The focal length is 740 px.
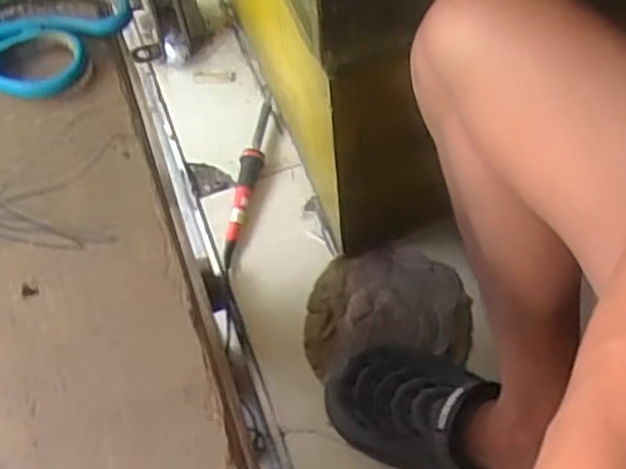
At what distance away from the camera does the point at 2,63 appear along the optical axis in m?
0.39

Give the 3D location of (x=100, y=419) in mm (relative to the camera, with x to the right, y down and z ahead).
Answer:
(-81, 71, 304)

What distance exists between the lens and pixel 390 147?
731mm

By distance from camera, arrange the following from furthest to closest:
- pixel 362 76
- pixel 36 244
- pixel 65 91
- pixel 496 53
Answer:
pixel 362 76 > pixel 496 53 > pixel 65 91 > pixel 36 244

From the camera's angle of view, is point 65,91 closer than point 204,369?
No

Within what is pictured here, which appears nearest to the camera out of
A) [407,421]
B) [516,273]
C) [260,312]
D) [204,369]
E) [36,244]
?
[204,369]

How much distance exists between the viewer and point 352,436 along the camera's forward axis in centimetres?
75.9

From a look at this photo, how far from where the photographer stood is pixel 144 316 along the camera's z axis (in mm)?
324

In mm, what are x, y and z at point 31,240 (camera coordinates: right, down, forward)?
(-124, 2, 347)

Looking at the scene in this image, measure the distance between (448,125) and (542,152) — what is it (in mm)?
65

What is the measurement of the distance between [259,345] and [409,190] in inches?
9.39

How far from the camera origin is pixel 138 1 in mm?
1080

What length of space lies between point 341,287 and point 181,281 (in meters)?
0.54

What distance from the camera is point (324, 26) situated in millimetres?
534

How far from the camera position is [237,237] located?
2.964ft

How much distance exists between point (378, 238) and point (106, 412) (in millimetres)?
587

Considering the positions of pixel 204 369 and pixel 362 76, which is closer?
pixel 204 369

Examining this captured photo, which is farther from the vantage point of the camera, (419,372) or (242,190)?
(242,190)

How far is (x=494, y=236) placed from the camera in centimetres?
52.6

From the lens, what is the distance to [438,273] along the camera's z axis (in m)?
0.86

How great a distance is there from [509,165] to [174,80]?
0.68 m

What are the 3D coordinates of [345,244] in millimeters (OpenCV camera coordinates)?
(38, 11, 857)
